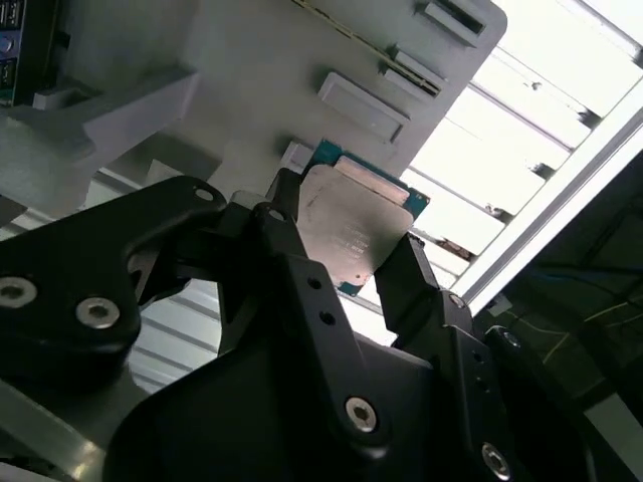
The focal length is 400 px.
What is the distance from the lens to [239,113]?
25.2cm

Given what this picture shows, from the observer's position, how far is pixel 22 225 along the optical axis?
0.310 m

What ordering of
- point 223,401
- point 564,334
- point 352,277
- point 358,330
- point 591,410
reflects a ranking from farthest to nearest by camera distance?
point 591,410
point 564,334
point 358,330
point 352,277
point 223,401

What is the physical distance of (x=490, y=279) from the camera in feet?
1.025

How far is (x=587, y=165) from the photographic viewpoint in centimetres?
26.2

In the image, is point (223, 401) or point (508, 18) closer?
point (223, 401)

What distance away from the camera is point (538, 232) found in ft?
0.947

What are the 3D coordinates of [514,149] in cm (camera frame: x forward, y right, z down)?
(26.1, 12.9, -5.9)

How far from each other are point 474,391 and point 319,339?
0.117 ft

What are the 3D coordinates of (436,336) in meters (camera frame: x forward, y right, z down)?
(0.106, 0.031, 0.026)

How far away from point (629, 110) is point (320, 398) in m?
0.283

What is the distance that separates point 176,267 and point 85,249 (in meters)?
0.030

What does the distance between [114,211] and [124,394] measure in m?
0.040

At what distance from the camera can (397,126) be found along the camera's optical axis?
0.240 meters

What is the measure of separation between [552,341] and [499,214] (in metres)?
1.368

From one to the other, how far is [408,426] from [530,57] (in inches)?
9.40

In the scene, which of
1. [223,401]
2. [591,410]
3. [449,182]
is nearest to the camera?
[223,401]

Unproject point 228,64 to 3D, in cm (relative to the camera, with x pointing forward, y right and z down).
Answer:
(23.7, -5.5, -10.4)

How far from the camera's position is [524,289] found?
4.170 feet

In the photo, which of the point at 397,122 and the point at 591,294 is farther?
the point at 591,294

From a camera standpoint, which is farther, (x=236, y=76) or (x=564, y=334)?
(x=564, y=334)

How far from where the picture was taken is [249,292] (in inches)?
3.97

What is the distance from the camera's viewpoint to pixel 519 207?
281 mm
